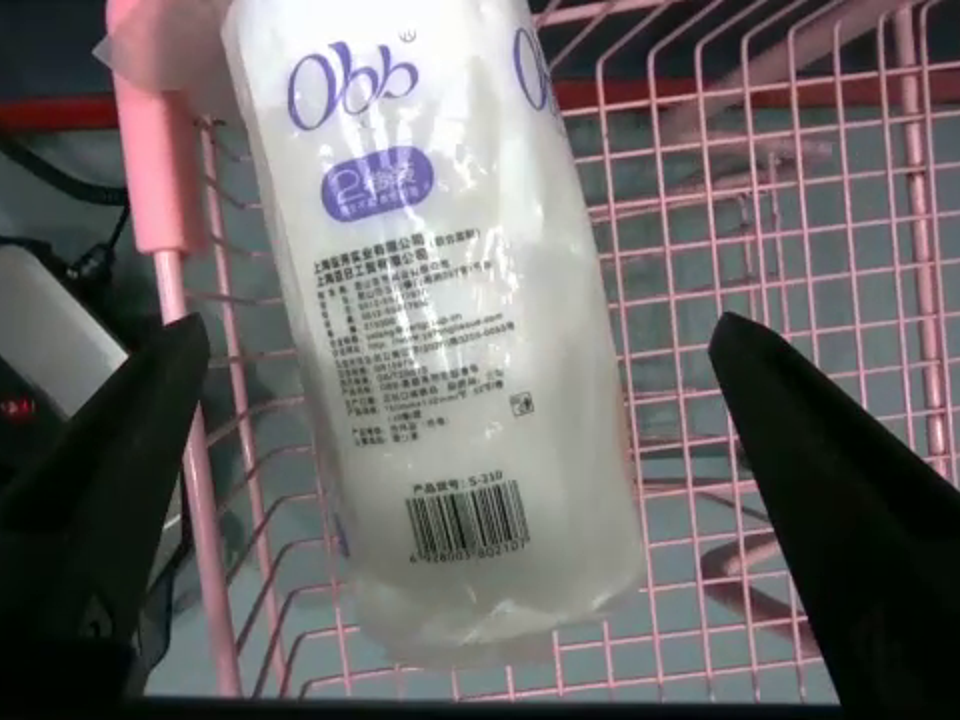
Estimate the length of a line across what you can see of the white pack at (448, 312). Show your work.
Physical size ≈ 7.8 cm
Opposite edges: (298, 346), (599, 279)
Size in the image = √((599 − 298)² + (346 − 279)²) = 308 px
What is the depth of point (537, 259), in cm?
15.6
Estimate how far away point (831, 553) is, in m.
0.092
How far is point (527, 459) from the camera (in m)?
0.154
